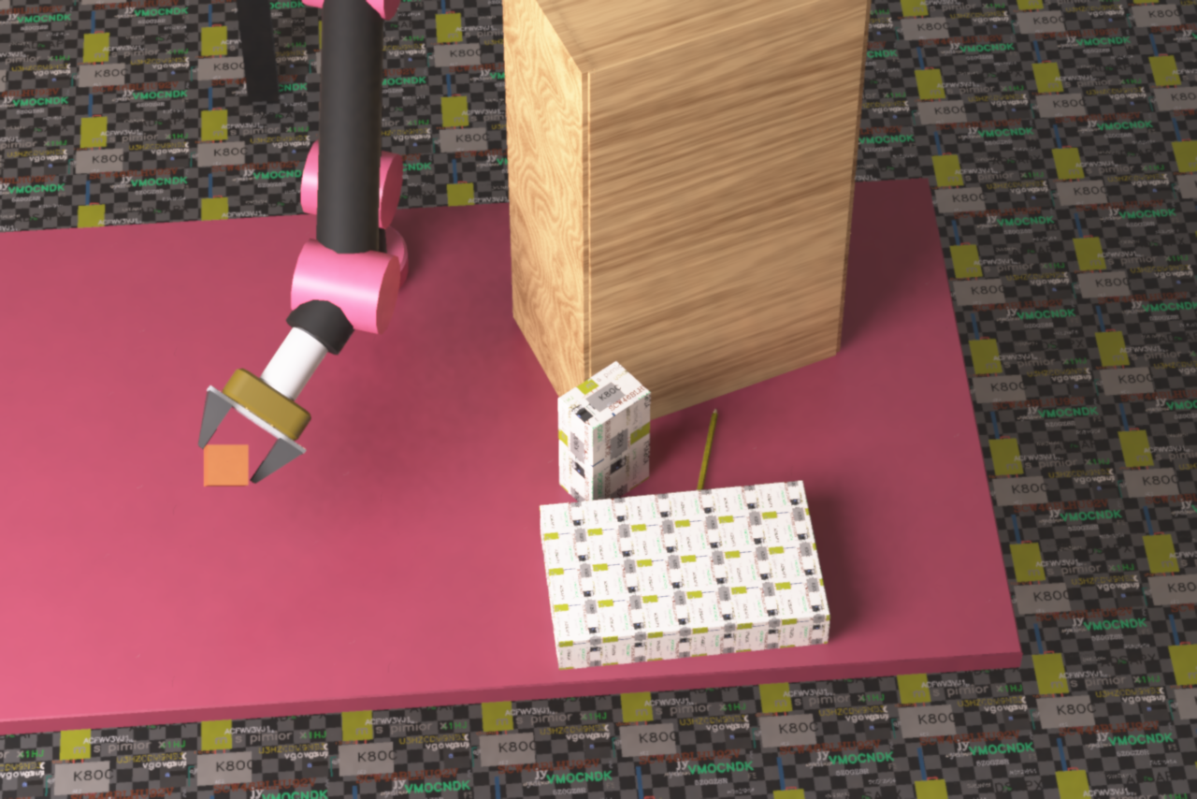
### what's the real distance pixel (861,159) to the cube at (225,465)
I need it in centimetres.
about 199cm

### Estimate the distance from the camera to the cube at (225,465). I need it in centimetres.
about 351cm

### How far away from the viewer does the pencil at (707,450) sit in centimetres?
about 376cm

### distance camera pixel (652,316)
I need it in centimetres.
about 365cm

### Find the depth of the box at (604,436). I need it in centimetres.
about 361cm

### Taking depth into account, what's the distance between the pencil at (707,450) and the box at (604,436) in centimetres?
about 19cm

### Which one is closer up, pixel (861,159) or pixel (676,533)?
pixel (676,533)

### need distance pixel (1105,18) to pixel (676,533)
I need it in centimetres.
about 216cm

